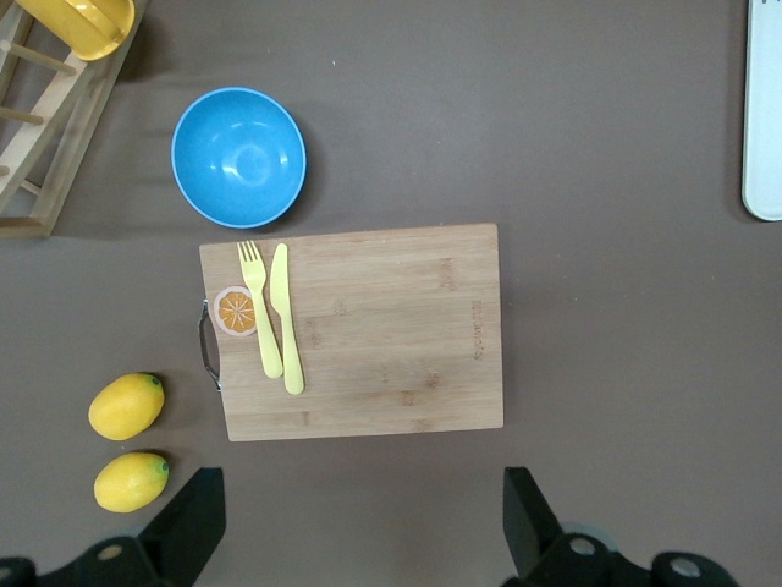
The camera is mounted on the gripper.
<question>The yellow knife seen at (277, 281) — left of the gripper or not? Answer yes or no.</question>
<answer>Yes</answer>
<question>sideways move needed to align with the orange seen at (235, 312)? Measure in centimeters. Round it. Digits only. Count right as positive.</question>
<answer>-17</answer>
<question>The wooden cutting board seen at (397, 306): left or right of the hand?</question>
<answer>right</answer>
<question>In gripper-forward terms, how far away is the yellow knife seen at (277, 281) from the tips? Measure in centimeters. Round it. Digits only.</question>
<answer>36</answer>
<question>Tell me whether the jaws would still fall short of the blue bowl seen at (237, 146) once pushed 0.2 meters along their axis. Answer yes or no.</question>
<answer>Yes</answer>
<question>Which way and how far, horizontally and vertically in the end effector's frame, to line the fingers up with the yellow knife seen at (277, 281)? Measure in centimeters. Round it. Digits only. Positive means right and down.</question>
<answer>-12, -5</answer>
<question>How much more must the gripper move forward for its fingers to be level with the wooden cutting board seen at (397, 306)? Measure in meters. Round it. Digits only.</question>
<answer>0.37</answer>
